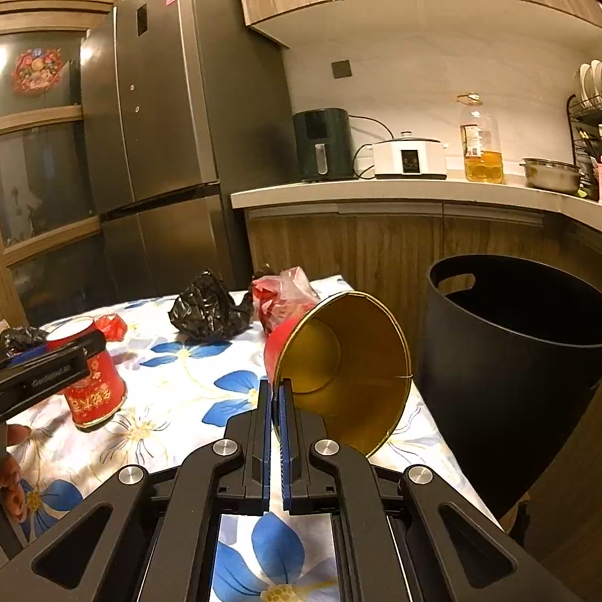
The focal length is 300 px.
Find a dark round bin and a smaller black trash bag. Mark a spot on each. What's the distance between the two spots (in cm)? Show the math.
Dark round bin: pixel (518, 351), depth ≈ 15.2 cm
Smaller black trash bag: pixel (205, 311), depth ≈ 33.1 cm
Offset across the image ≈ 24.4 cm
Depth offset = 33.1 - 15.2 = 17.9 cm
Total distance = sqrt(offset across the image^2 + depth offset^2) = sqrt(24.4^2 + 17.9^2) = 30.3 cm
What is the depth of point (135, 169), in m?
0.916
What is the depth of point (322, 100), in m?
1.112
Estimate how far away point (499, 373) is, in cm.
17.0
